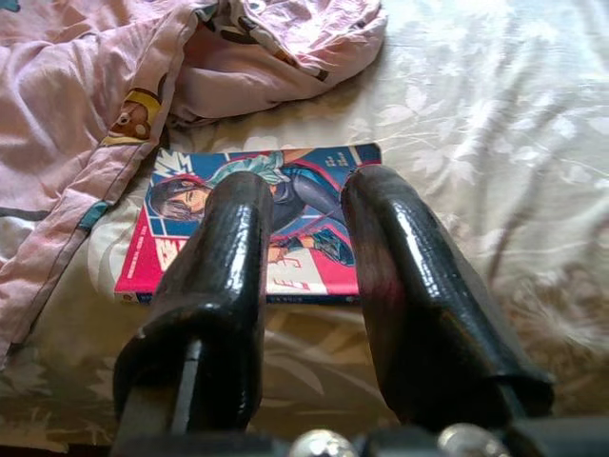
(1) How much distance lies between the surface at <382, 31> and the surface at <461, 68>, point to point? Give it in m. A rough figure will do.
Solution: About 0.10 m, straight-line.
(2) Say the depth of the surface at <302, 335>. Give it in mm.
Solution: The surface at <302, 335> sits about 274 mm away.
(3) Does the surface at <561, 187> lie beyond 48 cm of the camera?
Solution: Nope
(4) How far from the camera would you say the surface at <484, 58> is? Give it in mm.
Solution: The depth is 466 mm.
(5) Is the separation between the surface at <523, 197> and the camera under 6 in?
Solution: Nope
